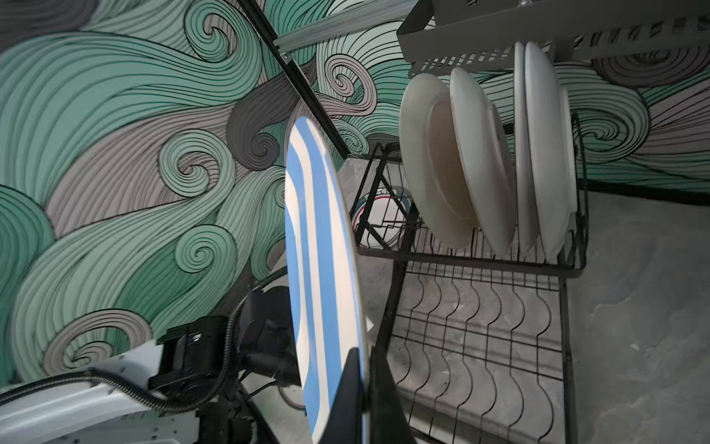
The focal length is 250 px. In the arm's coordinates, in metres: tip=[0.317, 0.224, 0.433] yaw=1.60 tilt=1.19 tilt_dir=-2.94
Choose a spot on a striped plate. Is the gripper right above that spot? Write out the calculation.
Striped plate: pixel (326, 302)
Going straight down, the gripper lands at: (472, 421)
Gap right in the image ≈ -0.021 m
Gap up in the image ≈ 0.027 m
Image right, in the arm's axes = (cos(yaw), sin(yaw)) = (cos(1.60), sin(1.60)) = (-0.029, 1.000)
Image up, in the arm's axes = (-sin(yaw), cos(yaw)) = (-1.000, -0.029)
Move = gap right * image right + gap up * image up = -0.021 * (-0.029, 1.000) + 0.027 * (-1.000, -0.029) = (-0.026, -0.022) m
Target = tip + move = (0.317, 0.224) + (-0.026, -0.022) = (0.291, 0.202) m
Length of the move = sqrt((-0.026)^2 + (-0.022)^2) = 0.034 m
Lined up (within 0.02 m)? 0.034 >= 0.02, so no
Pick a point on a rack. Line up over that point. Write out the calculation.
Rack: pixel (474, 333)
Going straight down, the gripper lands at: (472, 421)
Gap right in the image ≈ 0.035 m
Gap up in the image ≈ 0.117 m
Image right, in the arm's axes = (cos(yaw), sin(yaw)) = (cos(1.60), sin(1.60)) = (-0.029, 1.000)
Image up, in the arm's axes = (-sin(yaw), cos(yaw)) = (-1.000, -0.029)
Move = gap right * image right + gap up * image up = 0.035 * (-0.029, 1.000) + 0.117 * (-1.000, -0.029) = (-0.118, 0.032) m
Target = tip + move = (0.317, 0.224) + (-0.118, 0.032) = (0.199, 0.256) m
Length of the move = sqrt((-0.118)^2 + 0.032^2) = 0.122 m
Lined up to begin with (within 0.02 m)? 0.122 >= 0.02, so no
